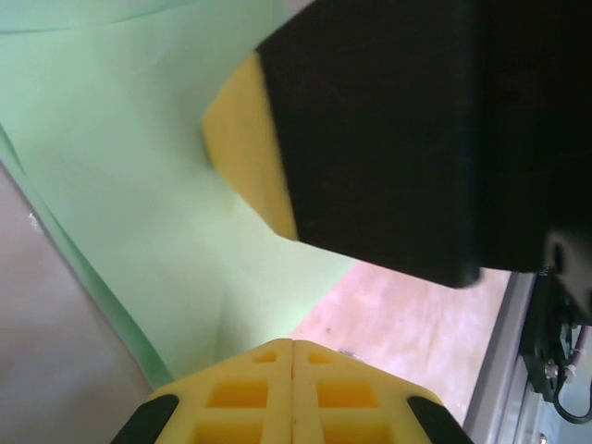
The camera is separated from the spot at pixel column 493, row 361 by 23.3 cm.
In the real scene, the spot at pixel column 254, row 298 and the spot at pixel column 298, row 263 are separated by 2.0 cm, point to point.
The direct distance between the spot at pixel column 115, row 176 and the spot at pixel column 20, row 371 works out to 4.3 cm.
